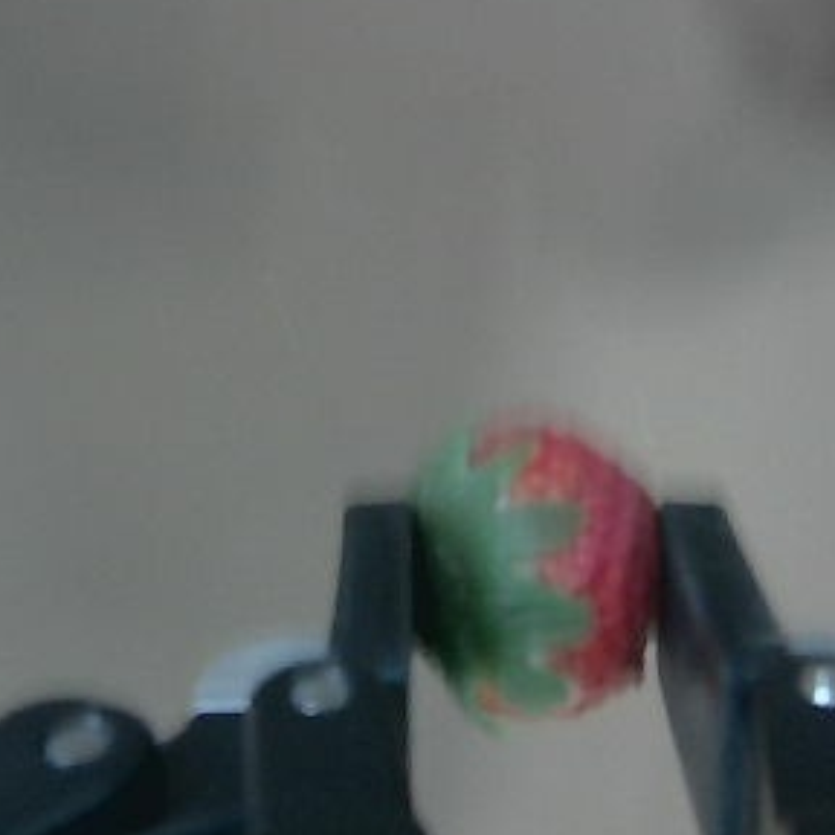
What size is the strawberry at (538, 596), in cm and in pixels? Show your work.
Physical size ≈ 3.1 cm
Edge pixels: (533, 429), (543, 715)
Size in the image = √((543 − 533)² + (715 − 429)²) = 286 px
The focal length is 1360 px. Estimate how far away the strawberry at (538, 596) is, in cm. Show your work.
Depth = focal length × physical size / size in the image = 1360 × 3.1 / 286 = 14.7 cm
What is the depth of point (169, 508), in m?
0.23
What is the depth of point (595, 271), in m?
0.21
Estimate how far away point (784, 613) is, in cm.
23.5
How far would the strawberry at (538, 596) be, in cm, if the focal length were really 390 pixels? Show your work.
Depth = focal length × physical size / size in the image = 390 × 3.1 / 286 = 4.2 cm
